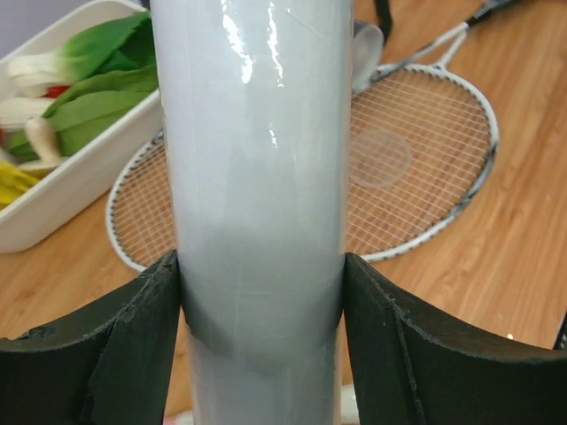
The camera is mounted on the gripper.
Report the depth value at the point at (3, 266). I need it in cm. Its depth is about 44.3 cm.
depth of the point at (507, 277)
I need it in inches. It's 12.6 in away.
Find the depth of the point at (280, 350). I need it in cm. Roughly 12.1 cm from the viewpoint.
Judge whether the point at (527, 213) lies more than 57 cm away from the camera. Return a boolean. False
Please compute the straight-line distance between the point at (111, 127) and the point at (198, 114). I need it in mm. ~345 mm
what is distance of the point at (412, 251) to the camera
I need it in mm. The point at (412, 251) sits about 348 mm away.
